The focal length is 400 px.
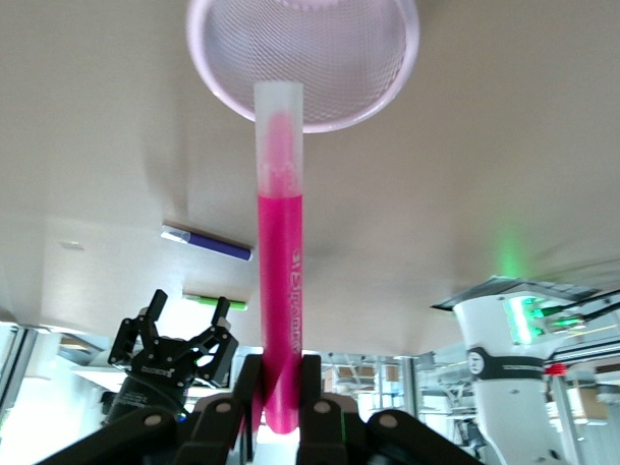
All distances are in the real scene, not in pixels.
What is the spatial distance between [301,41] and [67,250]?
529mm

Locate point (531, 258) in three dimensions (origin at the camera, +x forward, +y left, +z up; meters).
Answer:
(0.557, -0.317, -0.038)

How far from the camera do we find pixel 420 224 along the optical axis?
0.47 m

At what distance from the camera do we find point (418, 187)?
15.94 inches

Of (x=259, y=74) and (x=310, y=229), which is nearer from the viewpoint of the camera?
(x=259, y=74)

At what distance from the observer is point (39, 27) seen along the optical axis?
25.4cm

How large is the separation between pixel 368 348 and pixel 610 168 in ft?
3.01

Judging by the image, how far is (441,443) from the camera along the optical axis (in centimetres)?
10.0

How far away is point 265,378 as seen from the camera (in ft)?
0.48

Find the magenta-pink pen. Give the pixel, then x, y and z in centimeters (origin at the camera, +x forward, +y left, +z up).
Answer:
(280, 285), at (13.6, 1.0, -1.8)

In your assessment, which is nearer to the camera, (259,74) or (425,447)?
(425,447)

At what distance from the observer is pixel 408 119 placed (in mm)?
319

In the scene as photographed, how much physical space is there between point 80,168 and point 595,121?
465 mm

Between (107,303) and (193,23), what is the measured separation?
32.23 inches

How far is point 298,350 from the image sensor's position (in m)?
0.14

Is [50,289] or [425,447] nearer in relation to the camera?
[425,447]

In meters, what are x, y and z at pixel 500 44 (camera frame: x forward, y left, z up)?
(0.255, -0.124, 0.123)

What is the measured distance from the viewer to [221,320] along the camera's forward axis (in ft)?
1.93
